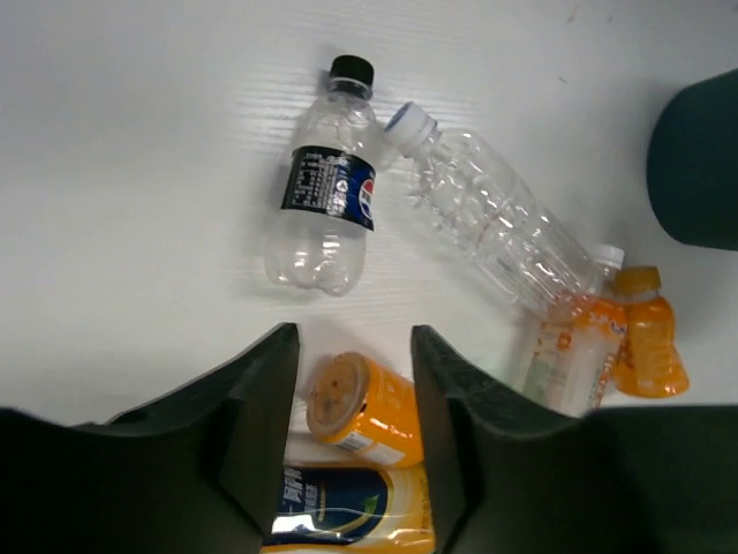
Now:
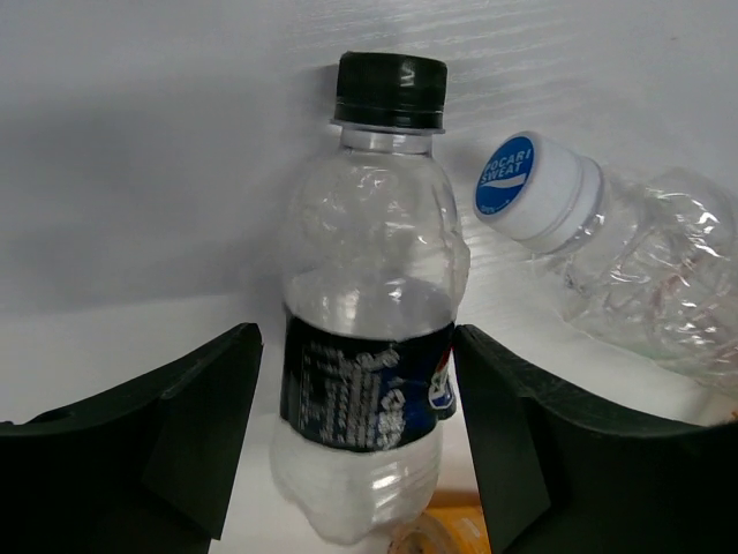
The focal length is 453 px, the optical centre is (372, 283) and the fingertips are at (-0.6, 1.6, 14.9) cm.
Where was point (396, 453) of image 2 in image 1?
[340, 221]
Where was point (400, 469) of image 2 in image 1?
[339, 240]
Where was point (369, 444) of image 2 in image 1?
[327, 208]
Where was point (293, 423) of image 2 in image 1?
[288, 205]
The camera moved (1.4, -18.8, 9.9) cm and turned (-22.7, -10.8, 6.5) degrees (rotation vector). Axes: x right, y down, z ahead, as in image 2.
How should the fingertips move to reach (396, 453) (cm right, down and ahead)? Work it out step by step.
Match in image 1: (340, 221)
Lens distortion: small
Without the rotation = (340, 221) rotated by (22.7, 10.8, -6.5) degrees = (409, 15)
Shift in y = 15 − 453 = -438 px
Pixels from centre = 15 − 283 = -268 px
Depth = (focal length × move down − pixels from centre × move ahead) ÷ shift = (453 × (-18.8) − (-268) × 9.9) ÷ (-438) = (-8516.4 − (-2653.2)) ÷ (-438) = -5863.2 ÷ (-438) = 13.4 cm
Right of the camera = (x − centre x) × depth ÷ focal length = (396 − 372) × 13.4 ÷ 453 = 0.7 cm
Down from the camera = (y − centre y) × depth ÷ focal length = (453 − 283) × 13.4 ÷ 453 = 5.0 cm
Offset = (right, down, depth) − fingertips = (0.7, 5.0, 13.4) − (-0.6, 1.6, 14.9) = (1.3, 3.4, -1.5) cm
Between the fingers? maybe
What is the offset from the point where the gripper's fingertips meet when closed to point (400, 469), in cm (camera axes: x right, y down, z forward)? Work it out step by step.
Match in image 1: (339, 240)
Lens distortion: small
Without the rotation = (339, 240) rotated by (22.7, 10.8, -6.5) degrees = (410, 40)
Shift in y = 40 − 469 = -429 px
Pixels from centre = 40 − 283 = -243 px
Depth = (focal length × move down − pixels from centre × move ahead) ÷ shift = (453 × (-18.8) − (-243) × 9.9) ÷ (-429) = (-8516.4 − (-2405.7)) ÷ (-429) = -6110.7 ÷ (-429) = 14.2 cm
Right of the camera = (x − centre x) × depth ÷ focal length = (400 − 372) × 14.2 ÷ 453 = 0.9 cm
Down from the camera = (y − centre y) × depth ÷ focal length = (469 − 283) × 14.2 ÷ 453 = 5.8 cm
Offset = (right, down, depth) − fingertips = (0.9, 5.8, 14.2) − (-0.6, 1.6, 14.9) = (1.5, 4.2, -0.7) cm
Between the fingers? no
